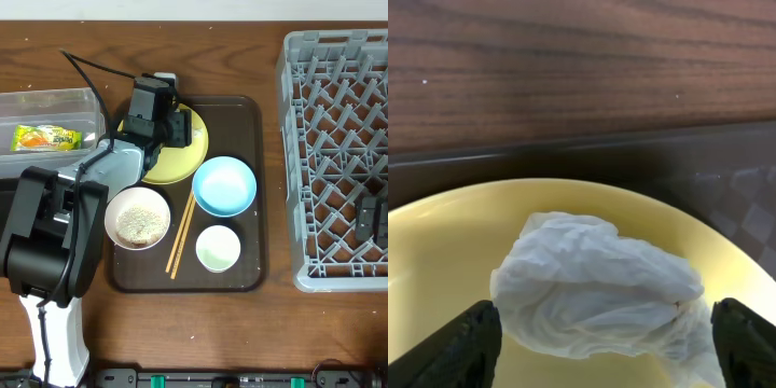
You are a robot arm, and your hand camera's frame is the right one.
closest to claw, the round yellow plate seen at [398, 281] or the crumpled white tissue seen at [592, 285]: the crumpled white tissue
